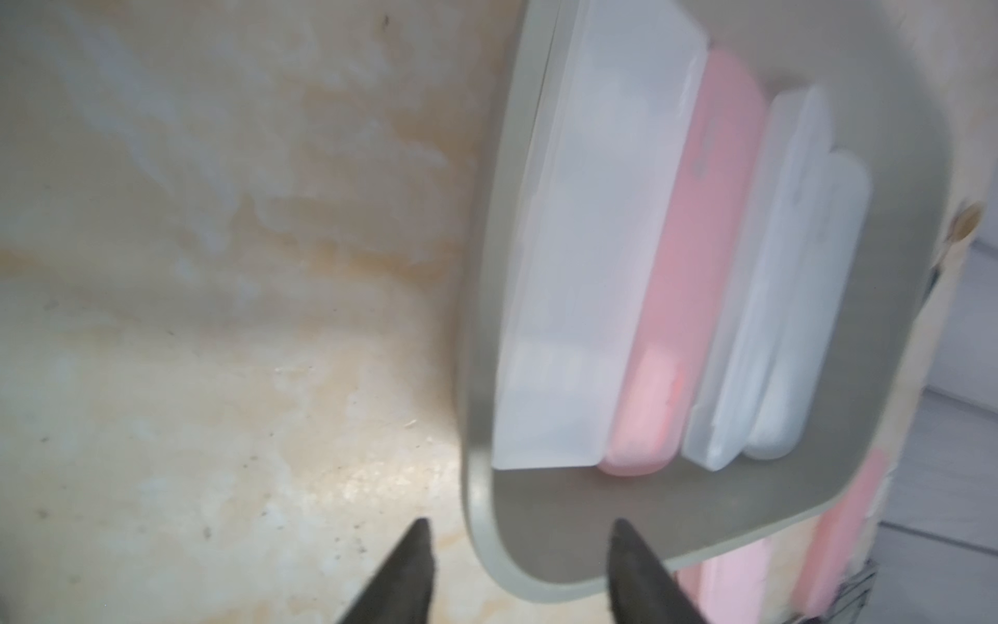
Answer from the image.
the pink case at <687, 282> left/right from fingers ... Right 9.6 cm
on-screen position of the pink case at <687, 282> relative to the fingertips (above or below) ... Above
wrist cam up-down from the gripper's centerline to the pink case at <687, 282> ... Up 2.3 cm
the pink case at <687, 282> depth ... 18.8 cm
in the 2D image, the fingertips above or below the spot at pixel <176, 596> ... Above
